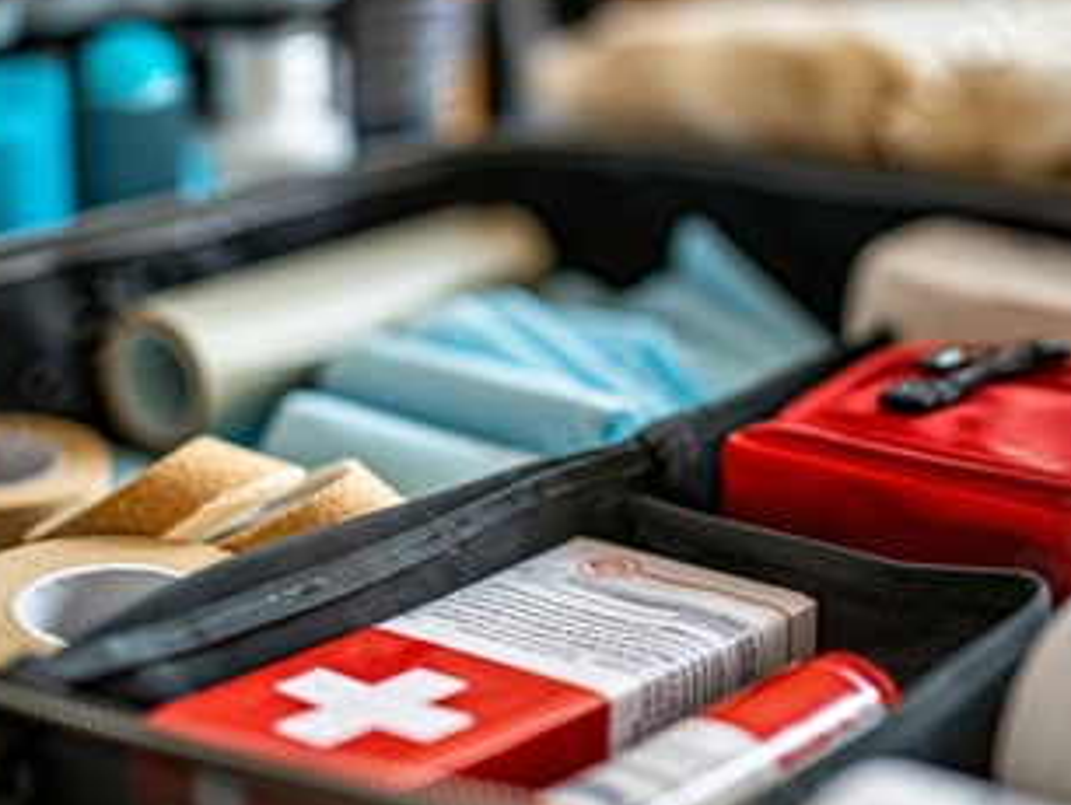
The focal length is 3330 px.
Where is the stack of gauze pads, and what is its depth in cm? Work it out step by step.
Position in the image: (547, 365)
Edge pixels: (260, 442), (792, 302)
Apparent size = √((792 − 260)² + (442 − 302)²) = 550 px
Real size ≈ 14.3 cm
Distance = focal length × real size ÷ apparent size = 3330 × 14.3 ÷ 550 = 86.6 cm
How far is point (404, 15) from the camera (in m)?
1.03
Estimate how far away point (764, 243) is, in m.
0.94
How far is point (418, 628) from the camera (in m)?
0.71
